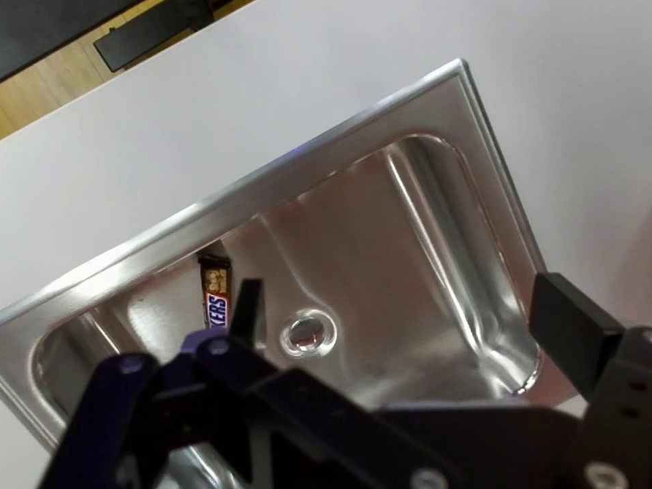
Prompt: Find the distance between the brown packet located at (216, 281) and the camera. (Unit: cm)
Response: 51.6 cm

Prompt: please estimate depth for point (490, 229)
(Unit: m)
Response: 0.466 m

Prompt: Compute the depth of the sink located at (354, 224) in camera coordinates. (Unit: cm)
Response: 54.9 cm

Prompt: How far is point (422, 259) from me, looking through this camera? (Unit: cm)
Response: 57.2 cm

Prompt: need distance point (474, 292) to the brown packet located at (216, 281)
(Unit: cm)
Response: 28.6 cm

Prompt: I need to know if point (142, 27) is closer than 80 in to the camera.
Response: yes

